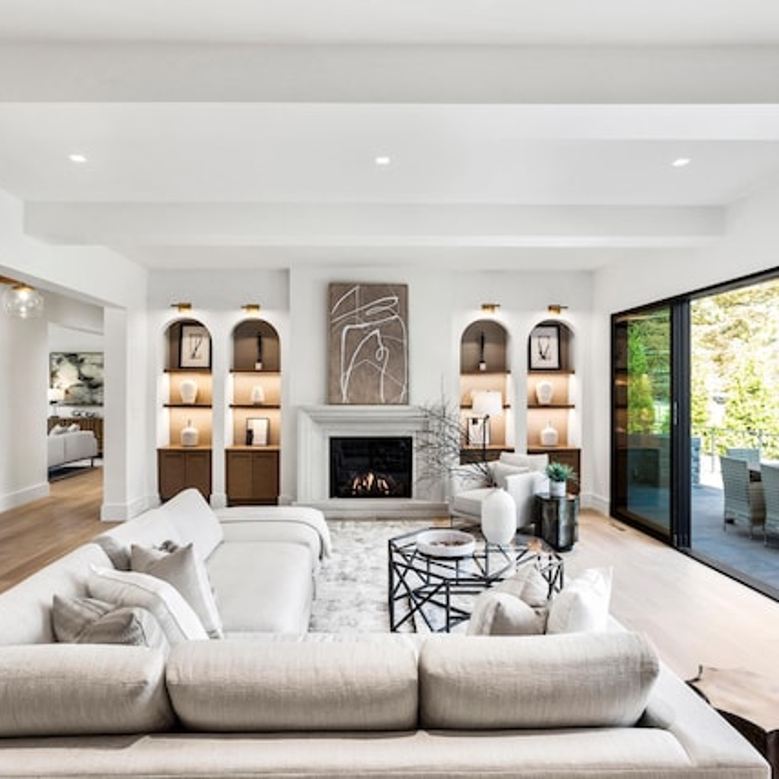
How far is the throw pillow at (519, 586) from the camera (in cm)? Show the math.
Edges: (497, 584), (546, 606)
True size ≈ 18.7 cm
Size in the image = √((546 − 497)² + (606 − 584)²) = 54 px
Focal length ≈ 550 px
Depth = focal length × true size / size in the image = 550 × 18.7 / 54 = 190.5 cm
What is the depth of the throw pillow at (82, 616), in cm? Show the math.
Edges: (48, 610), (113, 610)
True size ≈ 20.3 cm
Size in the image = 113 − 48 = 65 px
Depth = focal length × true size / size in the image = 550 × 20.3 / 65 = 171.8 cm
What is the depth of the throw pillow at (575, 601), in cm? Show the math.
Edges: (588, 569), (588, 631)
True size ≈ 18.5 cm
Size in the image = 631 − 569 = 62 px
Depth = focal length × true size / size in the image = 550 × 18.5 / 62 = 164.1 cm
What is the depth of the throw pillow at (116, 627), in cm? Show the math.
Edges: (77, 636), (167, 641)
True size ≈ 26.2 cm
Size in the image = √((167 − 77)² + (641 − 636)²) = 90 px
Depth = focal length × true size / size in the image = 550 × 26.2 / 90 = 160.1 cm
